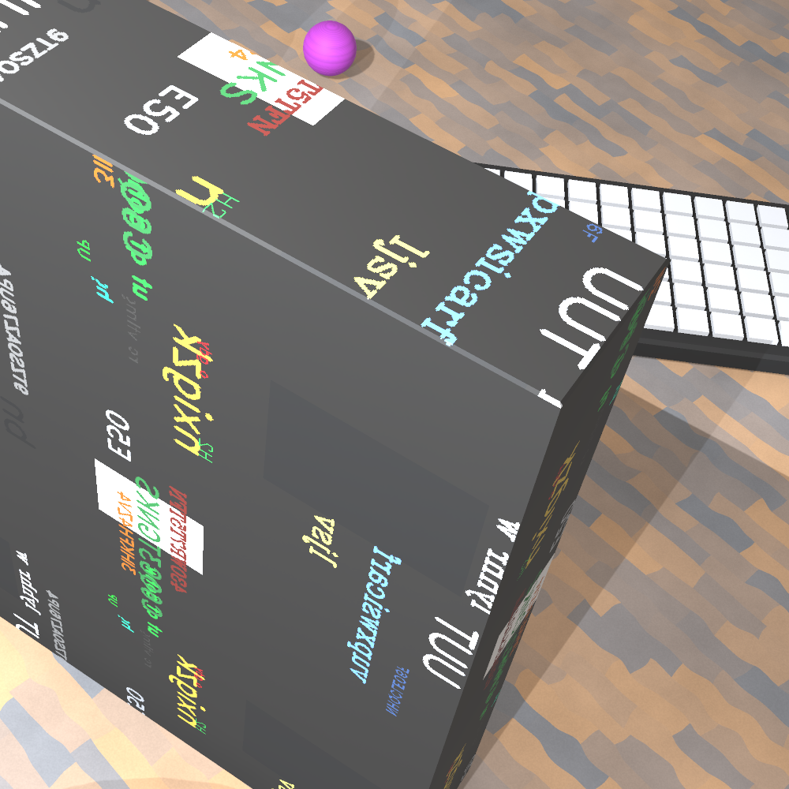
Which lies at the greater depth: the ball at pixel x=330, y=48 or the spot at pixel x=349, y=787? The ball at pixel x=330, y=48.
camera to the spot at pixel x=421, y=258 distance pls ~11.9 inches.
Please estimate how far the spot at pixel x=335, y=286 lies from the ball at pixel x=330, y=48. ~21.2 inches.
